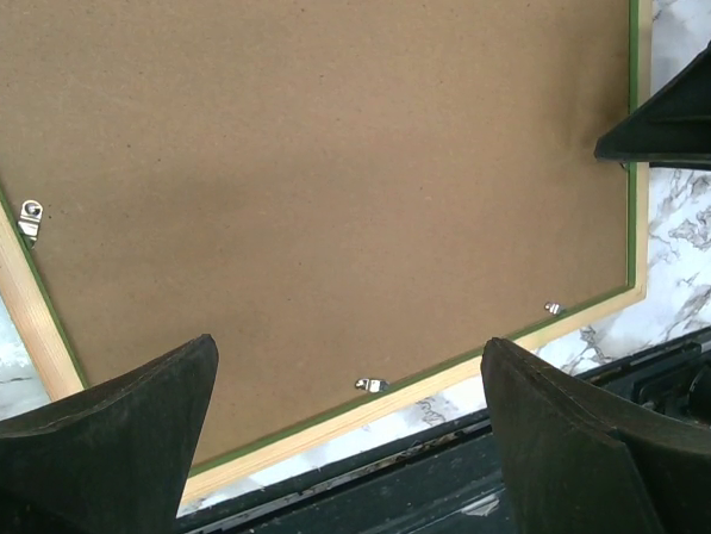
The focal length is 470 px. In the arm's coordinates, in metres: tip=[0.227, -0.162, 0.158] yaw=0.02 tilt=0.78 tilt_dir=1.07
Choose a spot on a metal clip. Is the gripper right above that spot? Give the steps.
Metal clip: at (30, 215)
Spot straight below the gripper: (252, 275)
Gap right in the image: about -0.105 m
Gap up in the image: about 0.039 m
Image right, in the arm's axes = (cos(yaw), sin(yaw)) = (cos(0.02), sin(0.02)) = (1.000, 0.020)
Image up, in the arm's axes = (-sin(yaw), cos(yaw)) = (-0.020, 1.000)
Move = gap right * image right + gap up * image up = -0.105 * (1.000, 0.020) + 0.039 * (-0.020, 1.000) = (-0.106, 0.037) m
Goal = tip + move = (0.227, -0.162) + (-0.106, 0.037) = (0.121, -0.125) m
Length of the move = sqrt((-0.106)^2 + 0.037^2) = 0.112 m
Lined up (within 0.02 m)? 0.112 >= 0.02, so no
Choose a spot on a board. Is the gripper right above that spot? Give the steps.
Board: at (350, 190)
Spot straight below the gripper: (252, 275)
Gap right in the image: about 0.062 m
Gap up in the image: about 0.050 m
Image right, in the arm's axes = (cos(yaw), sin(yaw)) = (cos(0.02), sin(0.02)) = (1.000, 0.020)
Image up, in the arm's axes = (-sin(yaw), cos(yaw)) = (-0.020, 1.000)
Move = gap right * image right + gap up * image up = 0.062 * (1.000, 0.020) + 0.050 * (-0.020, 1.000) = (0.061, 0.051) m
Goal = tip + move = (0.227, -0.162) + (0.061, 0.051) = (0.288, -0.111) m
Length of the move = sqrt(0.061^2 + 0.051^2) = 0.080 m
Lined up (within 0.02 m)? 0.080 >= 0.02, so no
